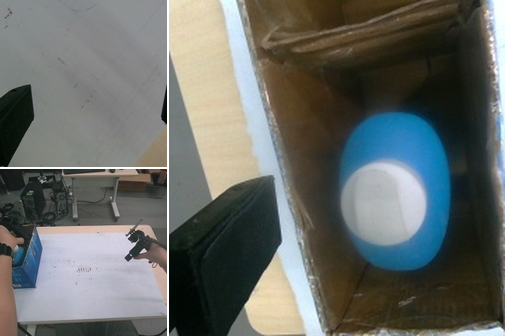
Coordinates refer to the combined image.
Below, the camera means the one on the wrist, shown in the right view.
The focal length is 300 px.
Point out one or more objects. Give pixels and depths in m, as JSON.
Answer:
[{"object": "blue bottle", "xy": [399, 189], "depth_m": 0.106}, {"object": "box", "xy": [298, 174], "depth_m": 0.163}]

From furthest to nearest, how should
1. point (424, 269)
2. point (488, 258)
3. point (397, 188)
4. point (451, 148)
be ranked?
1. point (451, 148)
2. point (424, 269)
3. point (488, 258)
4. point (397, 188)

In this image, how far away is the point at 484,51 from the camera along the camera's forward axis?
11.2cm

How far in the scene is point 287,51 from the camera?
158mm

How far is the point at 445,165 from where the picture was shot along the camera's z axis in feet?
0.44

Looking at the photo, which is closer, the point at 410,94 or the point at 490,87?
the point at 490,87

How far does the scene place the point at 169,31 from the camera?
37.0 cm

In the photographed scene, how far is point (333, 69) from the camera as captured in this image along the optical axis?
22.3 centimetres

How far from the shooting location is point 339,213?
0.662ft

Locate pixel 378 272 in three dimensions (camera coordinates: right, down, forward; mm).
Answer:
(31, 77, 222)

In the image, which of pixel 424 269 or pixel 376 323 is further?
pixel 424 269

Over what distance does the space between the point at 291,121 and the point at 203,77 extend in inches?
9.94

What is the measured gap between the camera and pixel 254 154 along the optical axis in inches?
14.23

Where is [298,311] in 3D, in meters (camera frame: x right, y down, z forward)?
(-0.047, 0.181, 0.394)

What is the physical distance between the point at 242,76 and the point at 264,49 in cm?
20.8

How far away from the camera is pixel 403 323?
0.16 meters

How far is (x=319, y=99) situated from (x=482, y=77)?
10.4 cm

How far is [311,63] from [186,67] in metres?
0.24
